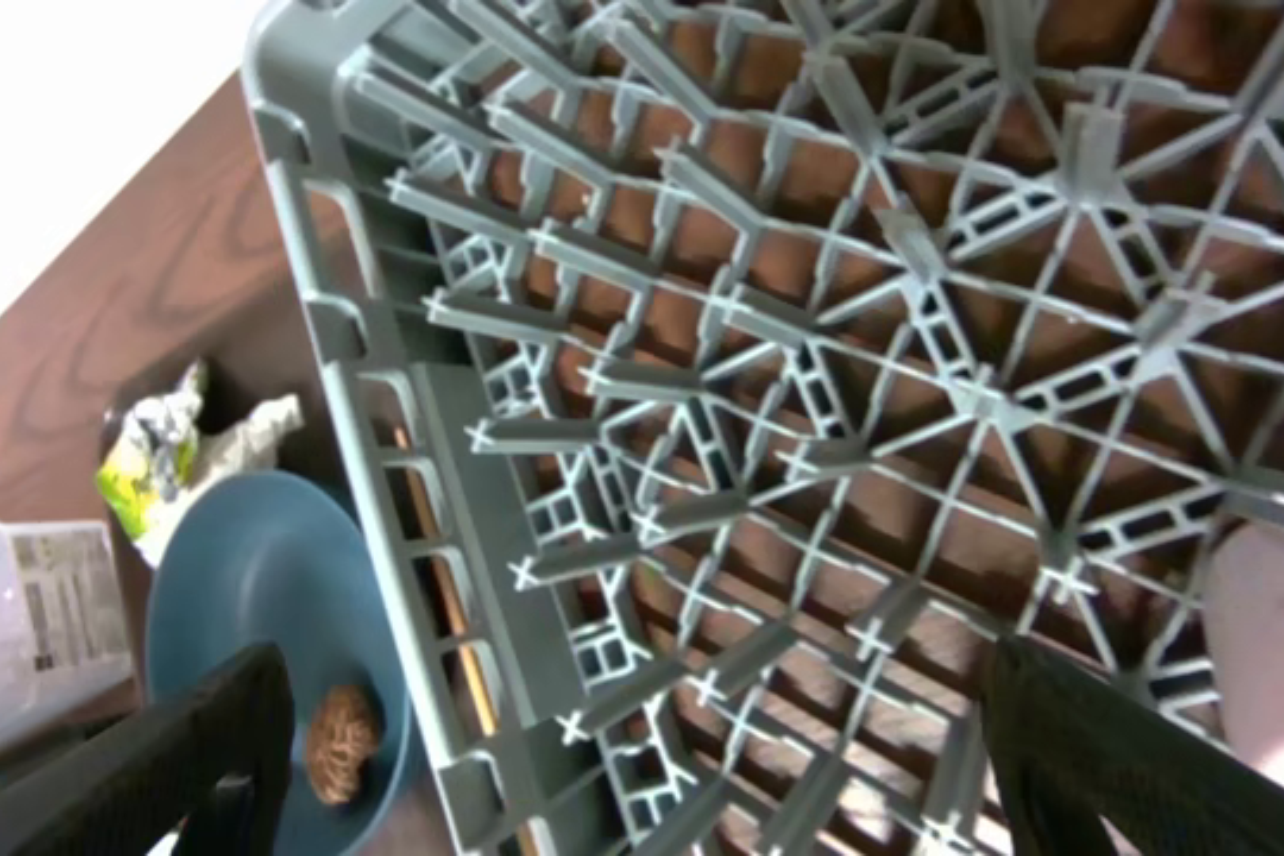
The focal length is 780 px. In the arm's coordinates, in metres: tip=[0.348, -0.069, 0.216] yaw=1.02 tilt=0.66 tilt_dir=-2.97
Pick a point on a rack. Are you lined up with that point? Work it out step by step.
Rack: pixel (847, 357)
Where the gripper would land, going straight down: (914, 545)
Offset right in the picture ~ -0.024 m
Offset up in the picture ~ 0.071 m
Picture right, in the arm's axes = (cos(yaw), sin(yaw)) = (cos(1.02), sin(1.02)) = (0.523, 0.852)
Picture up, in the arm's axes = (-sin(yaw), cos(yaw)) = (-0.852, 0.523)
Move = offset right * picture right + offset up * picture up = -0.024 * (0.523, 0.852) + 0.071 * (-0.852, 0.523) = (-0.073, 0.017) m
Target = tip + move = (0.348, -0.069) + (-0.073, 0.017) = (0.275, -0.052) m
Length of the move = sqrt((-0.073)**2 + 0.017**2) = 0.075 m
Lined up (within 0.02 m)? 0.075 >= 0.02, so no
